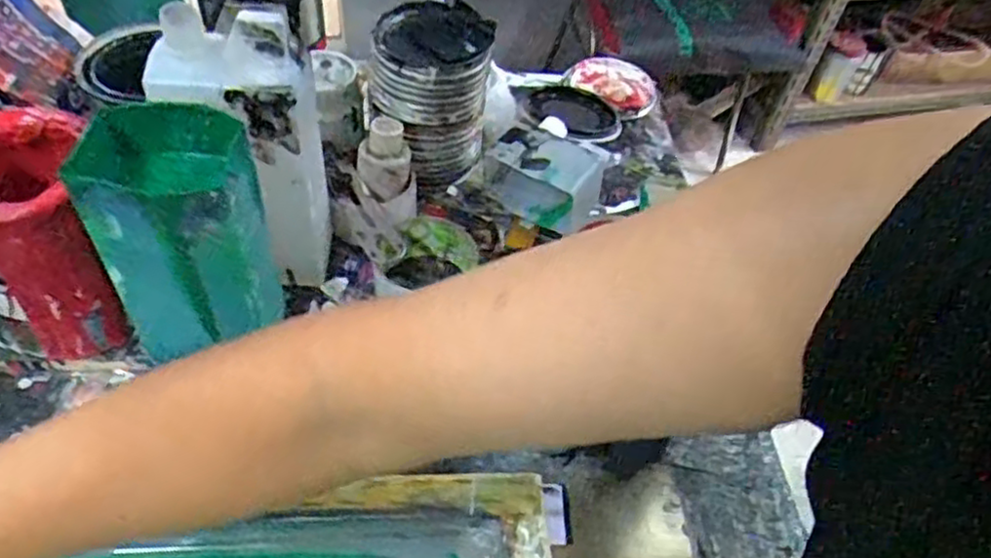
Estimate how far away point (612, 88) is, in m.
0.795
